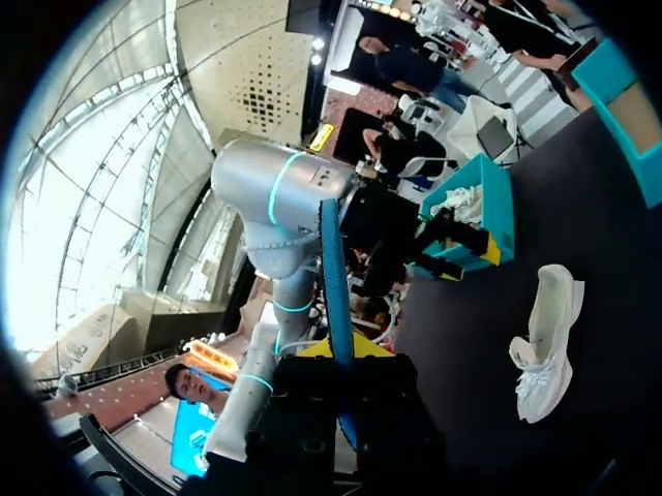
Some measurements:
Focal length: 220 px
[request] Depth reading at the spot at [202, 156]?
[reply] I'd estimate 4.62 meters.
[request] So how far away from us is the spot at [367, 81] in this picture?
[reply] Its depth is about 4.62 meters.
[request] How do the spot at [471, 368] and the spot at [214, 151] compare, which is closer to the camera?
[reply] The closer one is the spot at [471, 368].
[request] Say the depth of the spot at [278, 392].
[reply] Depth: 0.07 meters.
